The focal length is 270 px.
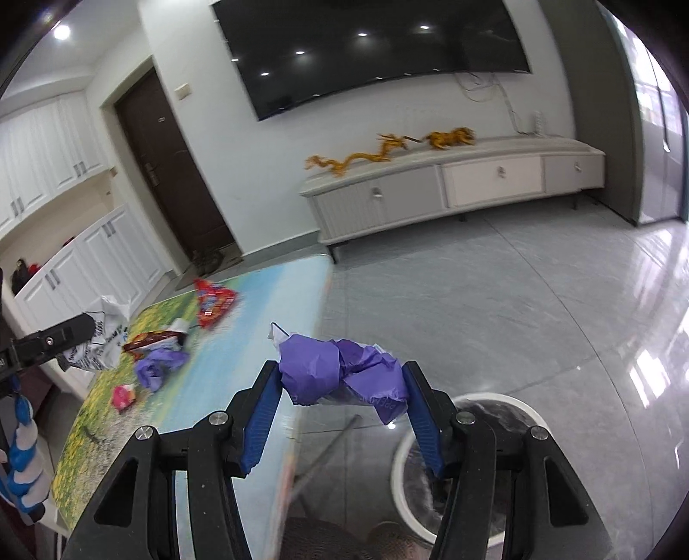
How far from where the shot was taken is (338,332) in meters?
0.969

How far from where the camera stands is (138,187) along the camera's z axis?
1758 millimetres

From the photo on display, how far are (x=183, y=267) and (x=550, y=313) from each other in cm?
280.0

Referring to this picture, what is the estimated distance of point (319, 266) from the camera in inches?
16.28

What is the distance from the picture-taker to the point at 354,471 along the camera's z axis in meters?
0.562

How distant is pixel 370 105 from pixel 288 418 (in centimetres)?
141.3

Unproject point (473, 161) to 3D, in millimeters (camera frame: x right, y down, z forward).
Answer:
(616, -639, 985)

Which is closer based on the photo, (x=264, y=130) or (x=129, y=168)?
(x=264, y=130)

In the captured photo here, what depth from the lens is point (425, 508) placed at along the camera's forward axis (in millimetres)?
259

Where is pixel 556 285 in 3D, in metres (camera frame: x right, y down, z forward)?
(0.823, -0.057, 0.758)

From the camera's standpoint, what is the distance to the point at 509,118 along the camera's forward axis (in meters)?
1.021

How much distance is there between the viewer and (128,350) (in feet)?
1.004

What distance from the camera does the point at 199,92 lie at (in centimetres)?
99.0

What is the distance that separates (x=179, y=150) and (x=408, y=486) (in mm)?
2588

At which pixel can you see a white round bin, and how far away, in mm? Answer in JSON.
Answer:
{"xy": [521, 422], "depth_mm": 297}

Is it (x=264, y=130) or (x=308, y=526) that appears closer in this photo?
(x=308, y=526)

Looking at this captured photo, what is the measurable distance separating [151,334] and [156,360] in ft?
0.167

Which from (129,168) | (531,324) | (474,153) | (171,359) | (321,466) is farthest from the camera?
(129,168)

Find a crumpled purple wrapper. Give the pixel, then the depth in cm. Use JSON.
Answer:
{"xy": [340, 375], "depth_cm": 10.8}
